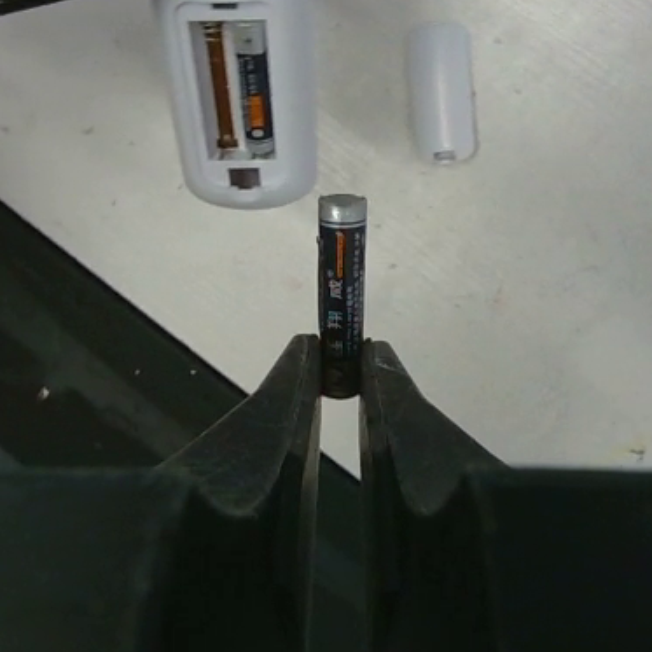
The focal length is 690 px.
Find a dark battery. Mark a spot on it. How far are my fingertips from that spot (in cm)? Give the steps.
Where the fingertips would meet: at (339, 348), depth ≈ 14.9 cm
Dark battery: at (343, 212), depth ≈ 13.3 cm
Ahead = object depth - fingertip depth = 13.3 - 14.9 = -1.6 cm
Right of the fingertips ≈ 0.1 cm
Down from the fingertips ≈ -2.8 cm
Straight-line distance = √(ahead² + right² + down²) = √((-1.6)² + 0.1² + (-2.8)²) = 3.2 cm
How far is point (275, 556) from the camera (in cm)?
5.1
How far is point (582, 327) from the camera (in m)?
0.323
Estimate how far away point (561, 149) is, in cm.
30.6
